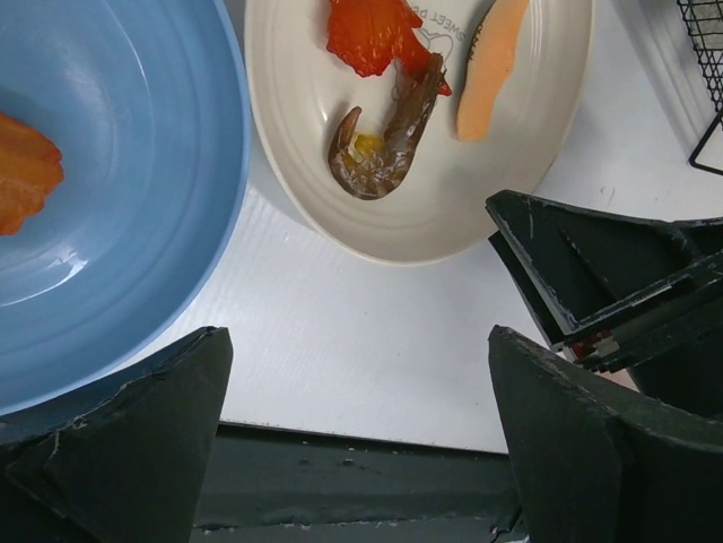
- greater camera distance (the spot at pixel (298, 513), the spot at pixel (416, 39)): The spot at pixel (298, 513).
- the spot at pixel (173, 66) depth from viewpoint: 18.0 centimetres.
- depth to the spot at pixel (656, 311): 21.3 centimetres.
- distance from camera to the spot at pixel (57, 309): 19.0 centimetres.
